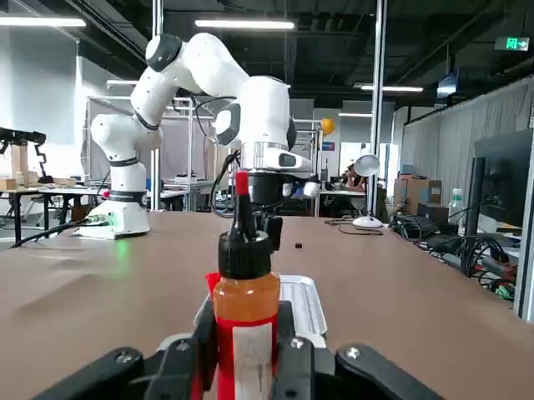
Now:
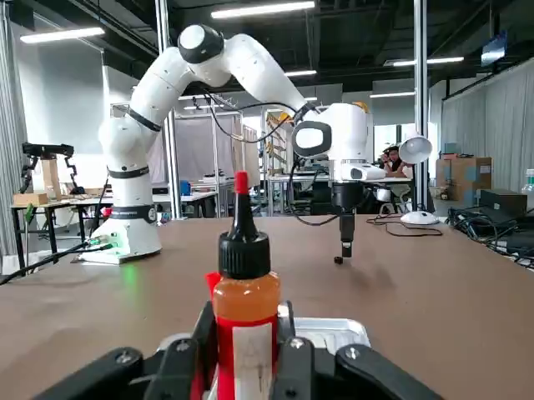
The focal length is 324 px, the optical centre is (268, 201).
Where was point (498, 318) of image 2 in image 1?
[403, 281]
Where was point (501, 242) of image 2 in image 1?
[423, 241]
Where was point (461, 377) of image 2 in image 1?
[370, 305]
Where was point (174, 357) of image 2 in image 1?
on the gripper
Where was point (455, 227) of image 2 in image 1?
[393, 229]
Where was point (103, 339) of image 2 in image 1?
[121, 282]
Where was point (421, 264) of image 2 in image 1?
[361, 251]
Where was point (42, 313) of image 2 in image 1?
[62, 266]
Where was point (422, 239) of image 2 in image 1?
[367, 237]
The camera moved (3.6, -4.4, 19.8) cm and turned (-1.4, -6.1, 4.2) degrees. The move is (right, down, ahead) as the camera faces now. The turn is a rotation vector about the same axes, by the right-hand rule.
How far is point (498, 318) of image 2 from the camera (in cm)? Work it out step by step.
Match in image 1: (403, 281)
Lens distortion: small
Without the rotation = (403, 281) rotated by (1.4, 6.1, -4.2) degrees = (450, 265)
Disparity in y = 265 - 318 = -53 px
Pixels from centre = 265 - 201 = 64 px
Depth = (focal length * move down - pixels from centre * move ahead) / disparity = (324 * (-4.4) - 64 * 19.8) / (-53) = (-1425.6 - 1267.2) / (-53) = -2692.8 / (-53) = 50.8 cm
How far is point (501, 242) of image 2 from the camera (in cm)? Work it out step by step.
Match in image 1: (423, 241)
Lens distortion: small
Without the rotation = (423, 241) rotated by (1.4, 6.1, -4.2) degrees = (470, 222)
Disparity in x = 470 - 501 = -31 px
Pixels from centre = 470 - 268 = 202 px
Depth = (focal length * move right - pixels from centre * move ahead) / disparity = (324 * 3.6 - 202 * 19.8) / (-31) = (1166.4 - 3999.6) / (-31) = -2833.2 / (-31) = 91.4 cm
